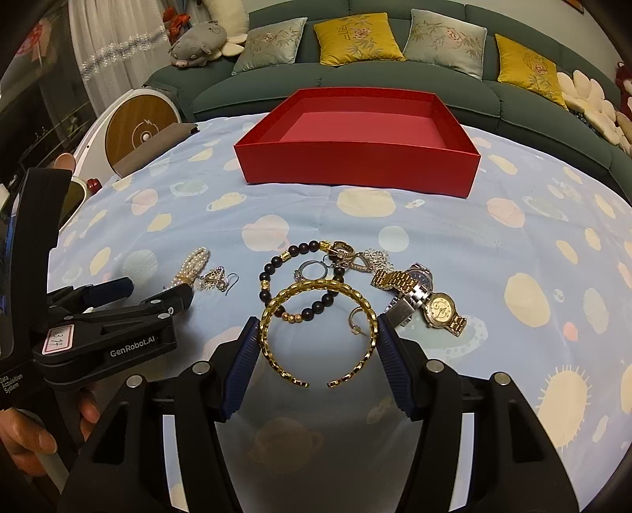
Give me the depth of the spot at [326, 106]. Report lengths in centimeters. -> 37.5 centimeters
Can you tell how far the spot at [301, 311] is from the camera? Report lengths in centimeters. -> 15.7 centimeters
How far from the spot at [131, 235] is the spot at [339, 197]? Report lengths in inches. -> 10.1 inches
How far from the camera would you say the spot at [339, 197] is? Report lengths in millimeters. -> 224 millimeters
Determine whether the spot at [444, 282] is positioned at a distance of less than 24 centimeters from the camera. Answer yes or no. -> Yes
